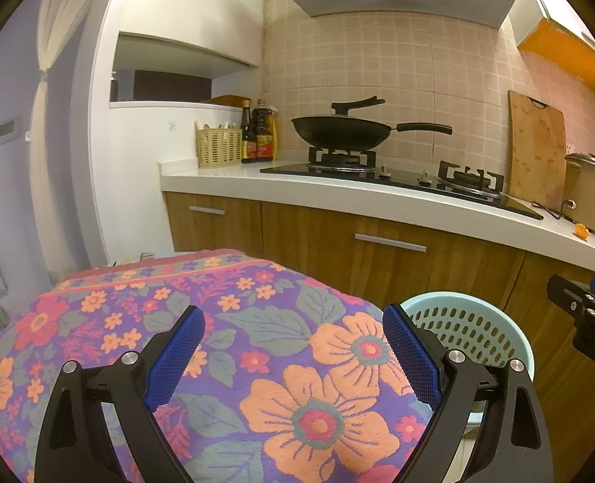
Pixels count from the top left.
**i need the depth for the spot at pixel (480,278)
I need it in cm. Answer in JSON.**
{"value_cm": 37.8}

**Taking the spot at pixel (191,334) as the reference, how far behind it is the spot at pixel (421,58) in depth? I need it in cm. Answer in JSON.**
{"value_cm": 58.1}

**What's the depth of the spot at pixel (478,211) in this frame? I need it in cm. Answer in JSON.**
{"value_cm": 33.3}

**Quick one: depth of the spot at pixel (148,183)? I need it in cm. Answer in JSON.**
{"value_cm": 64.1}

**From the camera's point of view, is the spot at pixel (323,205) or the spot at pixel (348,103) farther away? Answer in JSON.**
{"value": "spot at pixel (348,103)"}

